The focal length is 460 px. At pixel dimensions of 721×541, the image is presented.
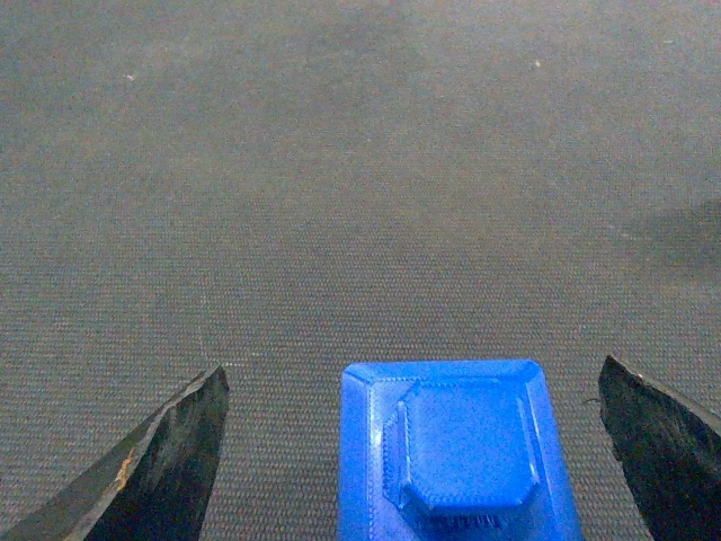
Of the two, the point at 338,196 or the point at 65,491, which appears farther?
the point at 338,196

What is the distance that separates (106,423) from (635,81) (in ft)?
1.122

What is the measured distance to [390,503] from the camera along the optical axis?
77 millimetres

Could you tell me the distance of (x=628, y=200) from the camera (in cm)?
22.2

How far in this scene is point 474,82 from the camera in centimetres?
29.2

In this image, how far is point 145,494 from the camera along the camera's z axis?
0.072 m

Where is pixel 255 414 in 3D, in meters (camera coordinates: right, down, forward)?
(-0.042, 0.047, 0.163)

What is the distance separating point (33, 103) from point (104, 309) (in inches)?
7.59

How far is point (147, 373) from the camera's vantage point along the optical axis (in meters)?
0.174

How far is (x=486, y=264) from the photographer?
0.200m

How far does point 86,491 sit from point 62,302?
0.159 metres

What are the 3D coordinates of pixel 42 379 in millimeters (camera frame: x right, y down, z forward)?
(-126, 37, 174)

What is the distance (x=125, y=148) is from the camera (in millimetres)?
260

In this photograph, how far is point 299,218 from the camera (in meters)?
0.221

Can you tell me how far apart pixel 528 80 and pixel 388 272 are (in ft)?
0.598

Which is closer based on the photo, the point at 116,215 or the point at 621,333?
the point at 621,333

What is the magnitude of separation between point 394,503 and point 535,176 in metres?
0.199

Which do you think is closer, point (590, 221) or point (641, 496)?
point (641, 496)

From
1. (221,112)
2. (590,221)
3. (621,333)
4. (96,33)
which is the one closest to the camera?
(621,333)

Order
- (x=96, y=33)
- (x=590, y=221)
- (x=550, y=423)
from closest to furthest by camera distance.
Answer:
(x=550, y=423) → (x=590, y=221) → (x=96, y=33)

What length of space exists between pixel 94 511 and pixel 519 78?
31.4 cm

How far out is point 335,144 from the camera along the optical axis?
0.256 m

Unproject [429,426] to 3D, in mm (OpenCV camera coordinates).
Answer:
(9, 24, 75)
